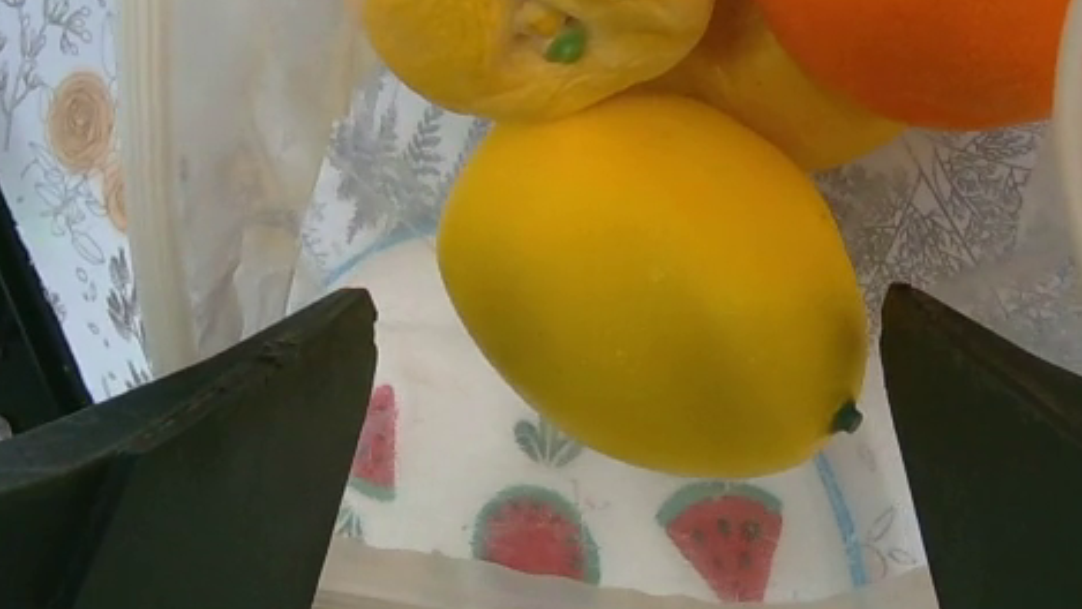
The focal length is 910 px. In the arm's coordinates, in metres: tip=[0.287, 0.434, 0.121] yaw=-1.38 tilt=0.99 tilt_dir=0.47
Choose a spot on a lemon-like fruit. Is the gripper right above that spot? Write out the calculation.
Lemon-like fruit: pixel (647, 268)
Going straight down, the gripper lands at: (778, 285)
Error right in the image: about 0.007 m, after correcting for the viewing angle (in raw pixels, the point is left of the landing spot)
Error up in the image: about 0.007 m
Image right, in the arm's axes = (cos(yaw), sin(yaw)) = (cos(-1.38), sin(-1.38)) = (0.190, -0.982)
Image up, in the arm's axes = (-sin(yaw), cos(yaw)) = (0.982, 0.190)
Move = error right * image right + error up * image up = 0.007 * (0.190, -0.982) + 0.007 * (0.982, 0.190) = (0.008, -0.006) m
Target = tip + move = (0.287, 0.434) + (0.008, -0.006) = (0.295, 0.428) m
Length of the move = sqrt(0.008^2 + (-0.006)^2) = 0.010 m
Lined up (within 0.02 m)? 0.010 < 0.02, so yes
